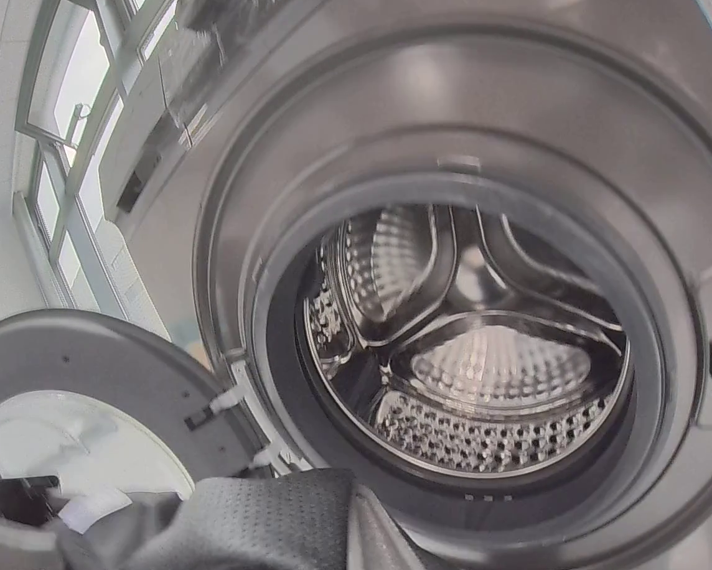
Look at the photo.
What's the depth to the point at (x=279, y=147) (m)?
0.206 metres
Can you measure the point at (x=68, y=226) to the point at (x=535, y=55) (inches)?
124.3 inches
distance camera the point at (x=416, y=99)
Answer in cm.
15.7 centimetres
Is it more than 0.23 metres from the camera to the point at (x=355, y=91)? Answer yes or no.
no
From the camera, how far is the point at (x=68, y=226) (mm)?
2074 millimetres
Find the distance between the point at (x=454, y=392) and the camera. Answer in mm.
523 millimetres
